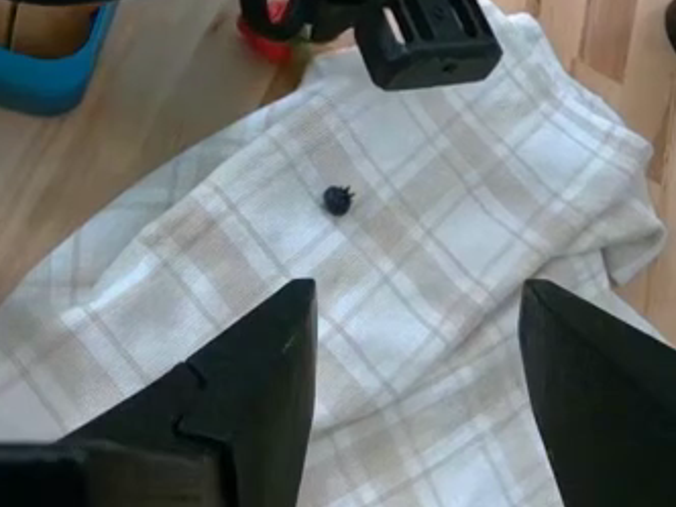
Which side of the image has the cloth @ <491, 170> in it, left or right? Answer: right
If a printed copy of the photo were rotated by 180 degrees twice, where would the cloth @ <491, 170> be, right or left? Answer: right
